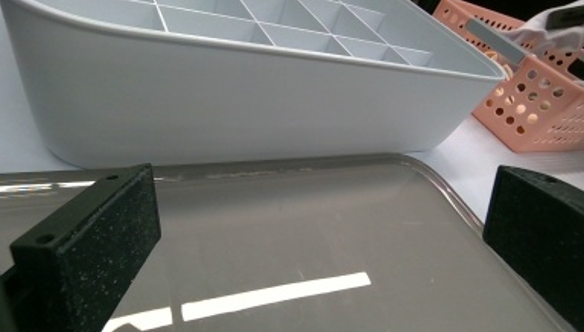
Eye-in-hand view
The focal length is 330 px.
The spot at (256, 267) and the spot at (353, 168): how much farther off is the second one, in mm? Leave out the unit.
79

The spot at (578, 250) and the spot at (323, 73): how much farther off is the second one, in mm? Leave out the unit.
91

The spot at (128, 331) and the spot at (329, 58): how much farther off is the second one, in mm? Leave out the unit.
40

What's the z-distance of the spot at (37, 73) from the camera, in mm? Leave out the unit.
124

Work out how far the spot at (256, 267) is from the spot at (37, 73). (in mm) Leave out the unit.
118

